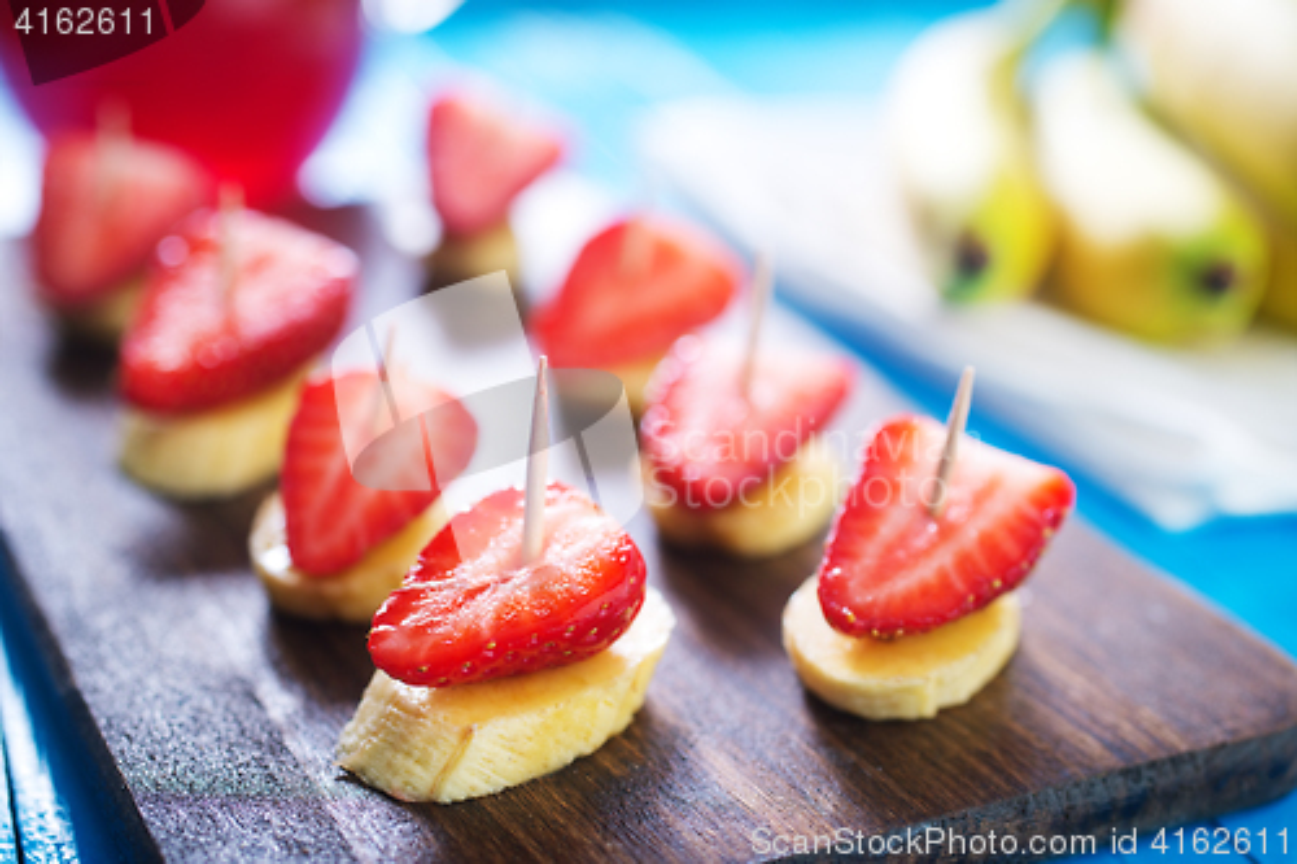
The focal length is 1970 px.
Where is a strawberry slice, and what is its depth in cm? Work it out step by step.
Pixel: (509, 595)
Opposite edges: (369, 647), (636, 548)
Apparent span = √((636 − 369)² + (647 − 548)²) = 285 px
Real span ≈ 3.3 cm
Distance = focal length × real span / apparent span = 1970 × 3.3 / 285 = 22.8 cm
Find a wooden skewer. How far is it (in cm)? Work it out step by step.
Pixel: (538, 468)
Opposite edges: (530, 561), (546, 356)
Apparent span = √((546 − 530)² + (561 − 356)²) = 206 px
Real span ≈ 2.4 cm
Distance = focal length × real span / apparent span = 1970 × 2.4 / 206 = 23.0 cm
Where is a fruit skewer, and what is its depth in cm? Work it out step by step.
Pixel: (509, 644)
Opposite edges: (395, 795), (603, 515)
Apparent span = √((603 − 395)² + (795 − 515)²) = 349 px
Real span ≈ 4.1 cm
Distance = focal length × real span / apparent span = 1970 × 4.1 / 349 = 23.1 cm
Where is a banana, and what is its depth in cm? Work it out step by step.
Pixel: (501, 720)
Opposite edges: (346, 769), (665, 647)
Apparent span = √((665 − 346)² + (769 − 647)²) = 342 px
Real span ≈ 4.0 cm
Distance = focal length × real span / apparent span = 1970 × 4.0 / 342 = 23.0 cm
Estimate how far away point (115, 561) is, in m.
0.274
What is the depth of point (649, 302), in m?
0.321
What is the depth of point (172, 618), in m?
0.263
